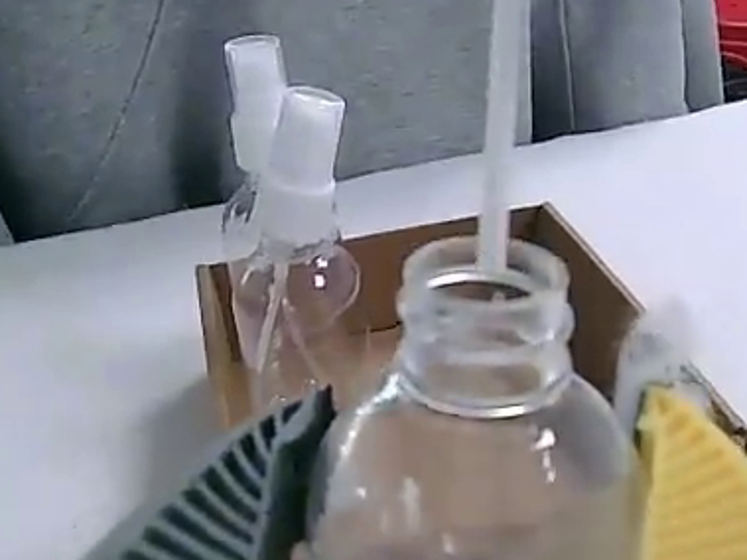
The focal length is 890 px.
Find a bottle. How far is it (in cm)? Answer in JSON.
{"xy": [477, 490], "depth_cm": 10.8}
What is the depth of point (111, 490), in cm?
32.7
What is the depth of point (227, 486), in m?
0.099
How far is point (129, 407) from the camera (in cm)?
36.4
